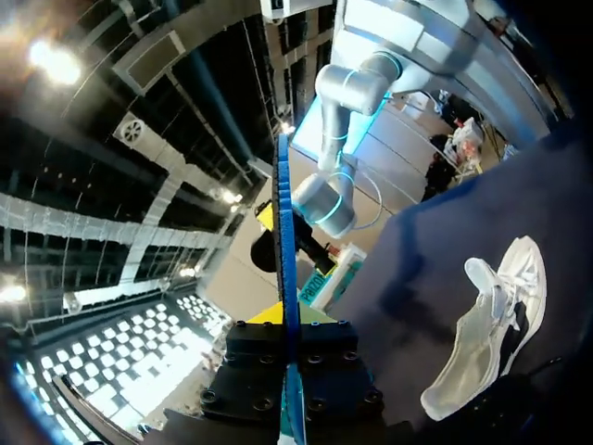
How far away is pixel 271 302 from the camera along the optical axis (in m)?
2.42

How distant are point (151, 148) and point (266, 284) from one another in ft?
11.46

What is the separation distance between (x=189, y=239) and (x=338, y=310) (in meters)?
5.94

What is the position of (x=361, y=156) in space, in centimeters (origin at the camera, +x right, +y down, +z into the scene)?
(84.4, -89.2, 225.1)

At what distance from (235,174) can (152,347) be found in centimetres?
635.3

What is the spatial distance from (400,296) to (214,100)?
486.6 cm

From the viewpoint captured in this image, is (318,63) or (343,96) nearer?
(343,96)

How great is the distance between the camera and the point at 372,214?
2.17m

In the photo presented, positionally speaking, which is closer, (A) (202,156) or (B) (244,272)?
(B) (244,272)

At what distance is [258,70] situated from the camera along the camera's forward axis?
373.5 cm

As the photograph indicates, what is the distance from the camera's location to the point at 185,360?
14.588 ft

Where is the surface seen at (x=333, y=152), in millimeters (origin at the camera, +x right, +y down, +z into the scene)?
(127, -247, 607)

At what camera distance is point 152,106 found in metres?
2.52

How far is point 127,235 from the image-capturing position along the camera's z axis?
331.9 cm

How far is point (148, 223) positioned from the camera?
3.85 meters

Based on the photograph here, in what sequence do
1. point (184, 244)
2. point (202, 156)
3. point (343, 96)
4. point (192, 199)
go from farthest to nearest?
point (184, 244), point (192, 199), point (202, 156), point (343, 96)

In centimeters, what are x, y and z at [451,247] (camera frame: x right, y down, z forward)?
(41.0, 5.2, 38.9)

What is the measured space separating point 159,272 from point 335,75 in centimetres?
681.3

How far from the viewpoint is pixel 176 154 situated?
3.61 m

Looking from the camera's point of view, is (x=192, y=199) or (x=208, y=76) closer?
(x=208, y=76)

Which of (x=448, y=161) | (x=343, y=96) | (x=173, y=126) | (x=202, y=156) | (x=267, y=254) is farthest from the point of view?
(x=202, y=156)

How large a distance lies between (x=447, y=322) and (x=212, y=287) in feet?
8.97

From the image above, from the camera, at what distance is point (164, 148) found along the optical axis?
3237 mm
